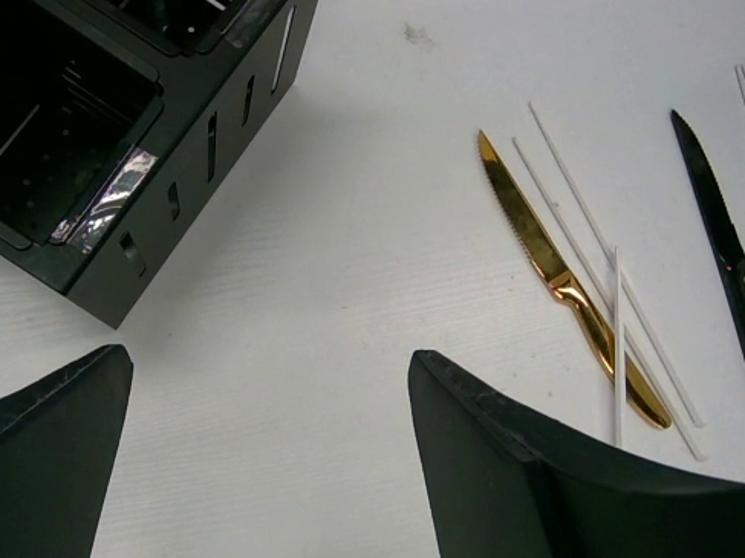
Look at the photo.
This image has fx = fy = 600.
[request] Which border of the image, right or left, is farther from the gold knife @ (530,230)?
[reply] Left
[request] Pushing the gold knife @ (530,230) from its left side in the image, would it travel toward the edge or the middle of the photo?
[reply] The edge
[request] Hand placement for shoving the black knife @ (730,256) toward the gripper: left or right side of it, from the camera's view?
[reply] Right
[request] To get the black knife @ (730,256) out of the picture by the shortest sideways route, do I slide it left or right?
[reply] Right
